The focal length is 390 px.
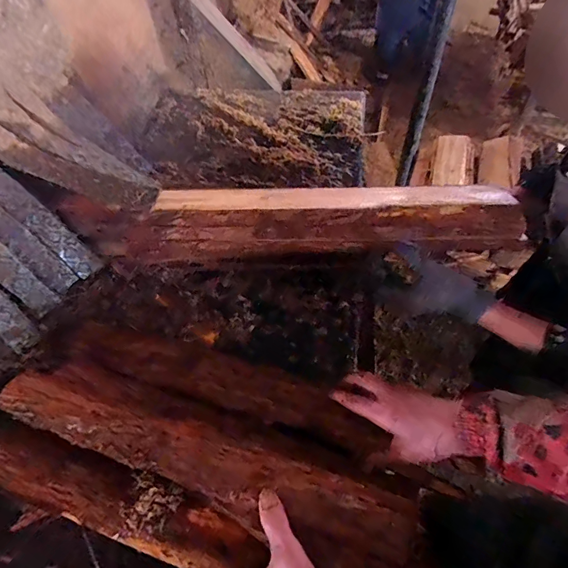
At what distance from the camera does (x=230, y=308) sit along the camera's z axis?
60.9 cm

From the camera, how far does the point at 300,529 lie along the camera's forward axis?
37.6 centimetres

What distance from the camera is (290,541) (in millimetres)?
356

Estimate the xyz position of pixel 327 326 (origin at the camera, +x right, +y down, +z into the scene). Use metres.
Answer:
(0.066, 0.066, 0.598)

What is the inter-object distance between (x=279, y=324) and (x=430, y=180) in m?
1.055

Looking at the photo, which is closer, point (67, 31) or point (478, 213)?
point (478, 213)

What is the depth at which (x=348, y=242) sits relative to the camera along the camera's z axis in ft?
1.873

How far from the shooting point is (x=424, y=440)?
41.0cm

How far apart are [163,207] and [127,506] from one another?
38.4 centimetres

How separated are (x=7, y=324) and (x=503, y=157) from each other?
1515 millimetres

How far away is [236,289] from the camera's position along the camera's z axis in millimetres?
630

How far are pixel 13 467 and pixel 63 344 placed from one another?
0.635 ft

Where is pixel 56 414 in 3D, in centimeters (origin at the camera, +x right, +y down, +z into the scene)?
(-25.7, 14.8, 43.9)

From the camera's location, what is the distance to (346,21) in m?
2.317

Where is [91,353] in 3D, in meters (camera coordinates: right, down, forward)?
(-0.276, 0.100, 0.556)

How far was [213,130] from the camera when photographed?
91.6 cm

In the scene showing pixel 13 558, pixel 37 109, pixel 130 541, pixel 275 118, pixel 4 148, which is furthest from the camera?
pixel 275 118

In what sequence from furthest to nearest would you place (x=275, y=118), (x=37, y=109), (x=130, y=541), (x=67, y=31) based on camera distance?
1. (x=275, y=118)
2. (x=67, y=31)
3. (x=37, y=109)
4. (x=130, y=541)

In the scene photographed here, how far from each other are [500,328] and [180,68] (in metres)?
2.013

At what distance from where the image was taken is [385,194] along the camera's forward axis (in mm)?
611

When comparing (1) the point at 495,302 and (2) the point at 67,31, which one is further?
(2) the point at 67,31

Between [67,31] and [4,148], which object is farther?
[67,31]

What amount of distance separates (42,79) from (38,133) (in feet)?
0.348
